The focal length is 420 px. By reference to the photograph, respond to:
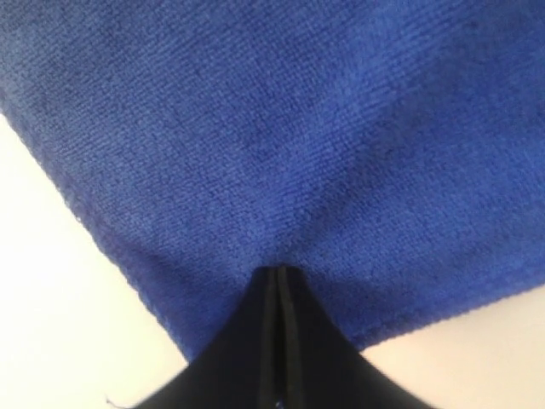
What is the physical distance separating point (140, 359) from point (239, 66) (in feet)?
0.324

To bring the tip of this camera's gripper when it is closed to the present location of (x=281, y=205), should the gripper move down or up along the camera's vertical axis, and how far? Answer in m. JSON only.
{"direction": "up", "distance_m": 0.027}

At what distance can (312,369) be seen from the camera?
0.228 feet

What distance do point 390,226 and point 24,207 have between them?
0.104 meters

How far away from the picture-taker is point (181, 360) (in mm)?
131

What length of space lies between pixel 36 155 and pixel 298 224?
7.2 cm

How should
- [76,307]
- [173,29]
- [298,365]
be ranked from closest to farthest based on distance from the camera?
1. [298,365]
2. [173,29]
3. [76,307]

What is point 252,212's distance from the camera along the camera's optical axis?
10.8 centimetres

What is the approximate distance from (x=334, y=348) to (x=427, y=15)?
0.218 ft

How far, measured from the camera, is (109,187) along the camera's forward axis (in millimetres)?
113

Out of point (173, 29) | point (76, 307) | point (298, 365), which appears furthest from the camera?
point (76, 307)

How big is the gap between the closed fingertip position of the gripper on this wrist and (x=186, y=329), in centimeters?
2.7

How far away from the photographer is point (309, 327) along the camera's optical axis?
0.083 meters

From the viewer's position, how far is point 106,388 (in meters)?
0.144

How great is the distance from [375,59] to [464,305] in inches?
2.71

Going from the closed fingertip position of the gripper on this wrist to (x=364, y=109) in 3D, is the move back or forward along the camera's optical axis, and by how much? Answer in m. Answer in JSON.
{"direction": "back", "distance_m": 0.028}

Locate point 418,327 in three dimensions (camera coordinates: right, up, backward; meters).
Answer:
(0.040, -0.039, -0.115)

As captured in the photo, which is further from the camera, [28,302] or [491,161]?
[28,302]

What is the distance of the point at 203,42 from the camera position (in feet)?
0.314

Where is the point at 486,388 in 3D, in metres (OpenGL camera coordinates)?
(0.061, -0.057, -0.120)

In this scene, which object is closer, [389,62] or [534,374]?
[389,62]

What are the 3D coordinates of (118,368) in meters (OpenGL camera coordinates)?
(-0.050, -0.060, -0.140)

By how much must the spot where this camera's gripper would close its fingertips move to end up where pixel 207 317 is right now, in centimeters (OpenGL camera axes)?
(-2.0, -0.6, -0.1)

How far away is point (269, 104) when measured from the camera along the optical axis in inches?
3.87

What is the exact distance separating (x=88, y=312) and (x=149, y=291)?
0.028 meters

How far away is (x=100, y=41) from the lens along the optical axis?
0.099 meters
